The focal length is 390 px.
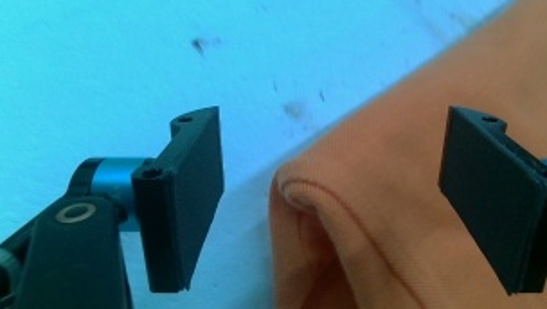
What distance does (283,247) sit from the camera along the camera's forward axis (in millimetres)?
129

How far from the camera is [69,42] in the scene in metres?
0.158

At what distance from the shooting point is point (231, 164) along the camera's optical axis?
0.148 meters

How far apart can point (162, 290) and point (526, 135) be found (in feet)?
0.512

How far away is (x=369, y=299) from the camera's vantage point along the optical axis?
119 mm

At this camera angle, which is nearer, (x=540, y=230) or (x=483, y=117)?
(x=540, y=230)

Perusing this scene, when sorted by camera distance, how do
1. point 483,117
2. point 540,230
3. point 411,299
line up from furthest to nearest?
1. point 411,299
2. point 483,117
3. point 540,230

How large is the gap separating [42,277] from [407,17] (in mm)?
205

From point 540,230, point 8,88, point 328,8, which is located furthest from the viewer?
point 328,8

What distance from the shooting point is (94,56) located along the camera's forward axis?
0.515 ft

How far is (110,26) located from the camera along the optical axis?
6.51 inches

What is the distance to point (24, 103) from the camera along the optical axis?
143 millimetres

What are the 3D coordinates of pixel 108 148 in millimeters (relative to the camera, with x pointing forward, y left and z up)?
(142, 58, 2)

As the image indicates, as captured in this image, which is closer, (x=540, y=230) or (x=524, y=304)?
(x=540, y=230)

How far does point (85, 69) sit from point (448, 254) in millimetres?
144

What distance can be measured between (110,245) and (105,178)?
2.2cm

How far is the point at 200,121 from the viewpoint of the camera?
0.329 ft

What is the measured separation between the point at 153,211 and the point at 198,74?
0.098m

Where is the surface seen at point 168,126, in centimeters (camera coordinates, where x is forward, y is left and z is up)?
(15.0, 3.9, 1.1)

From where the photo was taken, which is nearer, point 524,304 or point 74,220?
point 74,220

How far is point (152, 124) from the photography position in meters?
0.149

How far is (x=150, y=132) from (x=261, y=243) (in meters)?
0.058

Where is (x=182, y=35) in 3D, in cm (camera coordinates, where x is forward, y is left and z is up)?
(17.1, 3.9, 5.2)
